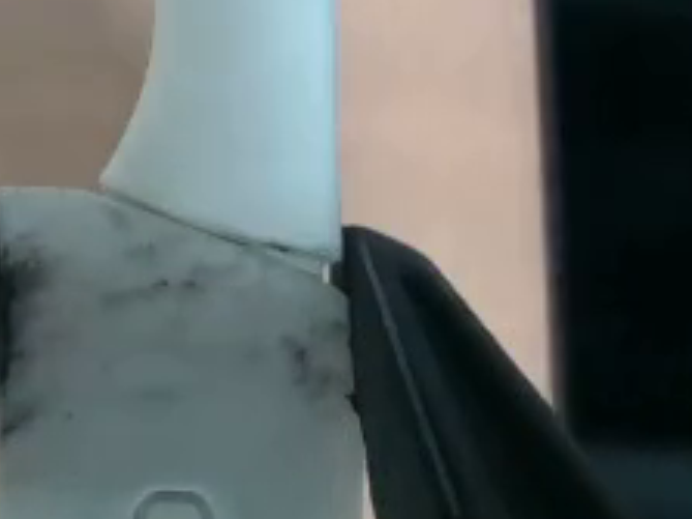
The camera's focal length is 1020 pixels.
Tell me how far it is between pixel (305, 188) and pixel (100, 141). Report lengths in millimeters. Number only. 90
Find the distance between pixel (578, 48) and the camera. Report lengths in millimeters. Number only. 261
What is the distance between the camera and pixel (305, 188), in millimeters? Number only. 149
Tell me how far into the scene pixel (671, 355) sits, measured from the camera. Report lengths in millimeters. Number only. 250
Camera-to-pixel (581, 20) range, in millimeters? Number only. 263
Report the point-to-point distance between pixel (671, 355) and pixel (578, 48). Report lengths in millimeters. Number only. 75
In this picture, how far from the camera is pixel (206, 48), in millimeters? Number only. 150
